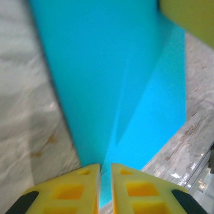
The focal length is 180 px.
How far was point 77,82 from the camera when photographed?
69mm

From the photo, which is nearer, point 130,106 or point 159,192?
point 159,192

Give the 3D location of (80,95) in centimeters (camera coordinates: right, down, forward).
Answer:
(-1.1, -0.5, 7.2)

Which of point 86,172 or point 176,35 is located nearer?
point 86,172

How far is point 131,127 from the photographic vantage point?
10.5cm

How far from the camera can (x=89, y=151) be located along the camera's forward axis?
84 millimetres

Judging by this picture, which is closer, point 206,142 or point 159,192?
point 159,192

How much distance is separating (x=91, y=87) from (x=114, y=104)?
1.9 cm

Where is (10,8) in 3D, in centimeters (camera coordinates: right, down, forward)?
(-2.7, -2.7, 4.7)

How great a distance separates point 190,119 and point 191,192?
168mm

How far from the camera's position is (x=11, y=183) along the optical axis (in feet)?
0.201

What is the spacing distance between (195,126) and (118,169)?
0.468 feet

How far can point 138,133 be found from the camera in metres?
0.112

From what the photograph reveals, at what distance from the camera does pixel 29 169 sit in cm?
6.5

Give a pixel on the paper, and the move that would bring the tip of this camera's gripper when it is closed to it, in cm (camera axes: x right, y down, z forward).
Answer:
[112, 67], offset (0.4, -5.3, -1.3)

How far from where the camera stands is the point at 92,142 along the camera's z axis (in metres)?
0.084

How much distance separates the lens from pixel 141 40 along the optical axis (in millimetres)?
90
